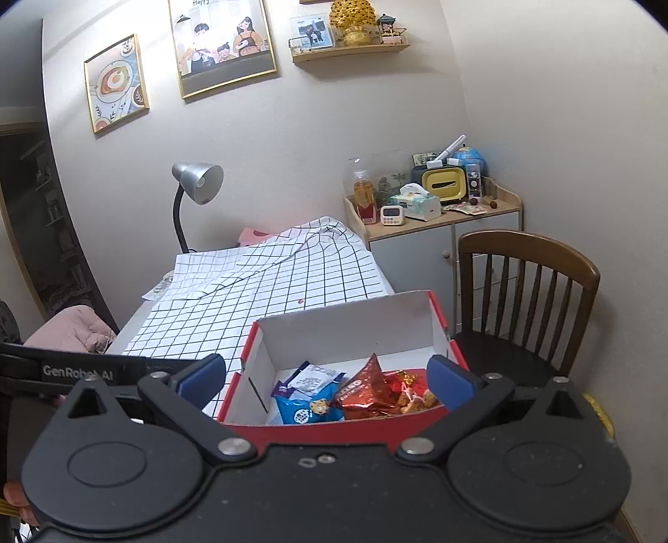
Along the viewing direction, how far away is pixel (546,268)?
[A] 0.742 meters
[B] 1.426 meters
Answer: [A] 0.742 meters
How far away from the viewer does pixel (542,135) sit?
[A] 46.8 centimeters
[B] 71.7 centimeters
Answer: [B] 71.7 centimeters
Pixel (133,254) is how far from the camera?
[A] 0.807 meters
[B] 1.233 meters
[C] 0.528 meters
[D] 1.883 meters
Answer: [B] 1.233 meters
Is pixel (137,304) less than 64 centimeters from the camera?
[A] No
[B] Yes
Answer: [A] No
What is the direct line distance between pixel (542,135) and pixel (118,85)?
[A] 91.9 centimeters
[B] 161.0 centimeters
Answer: [B] 161.0 centimeters
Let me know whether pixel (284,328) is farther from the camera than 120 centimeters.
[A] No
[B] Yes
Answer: [A] No
